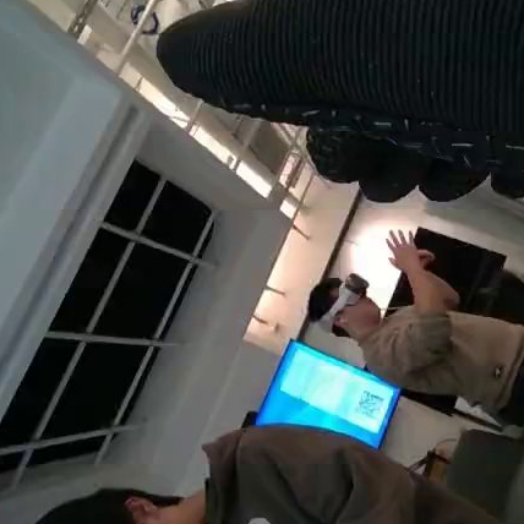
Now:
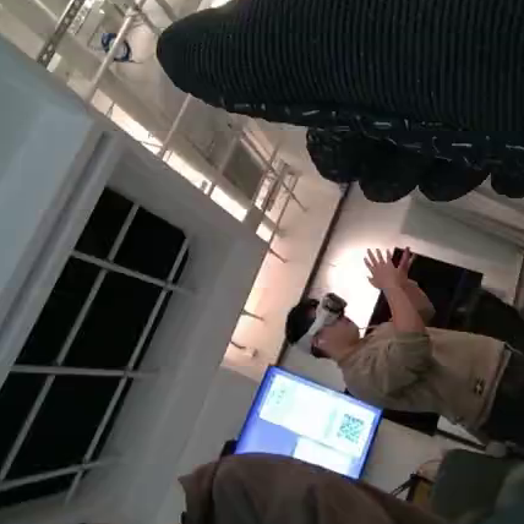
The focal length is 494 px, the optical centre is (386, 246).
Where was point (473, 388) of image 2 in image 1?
[492, 372]
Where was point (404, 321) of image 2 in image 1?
[425, 303]
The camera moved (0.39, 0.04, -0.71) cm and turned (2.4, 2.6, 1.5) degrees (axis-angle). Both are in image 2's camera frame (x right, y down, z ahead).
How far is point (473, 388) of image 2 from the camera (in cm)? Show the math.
In image 1: (492, 372)
Lens distortion: small
With the camera's turn undone = (492, 372) rotated by (-2.4, -2.6, -1.5) degrees = (473, 391)
Disparity in y = 391 - 388 = 3 px, too small to triangulate
Estimated depth ~ 126.9 cm
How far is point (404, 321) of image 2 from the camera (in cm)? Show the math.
In image 1: (425, 303)
Lens distortion: small
With the camera's turn undone = (425, 303) rotated by (-2.4, -2.6, -1.5) degrees = (404, 323)
Disparity in y = 323 - 321 = 2 px, too small to triangulate
Estimated depth ~ 127.9 cm
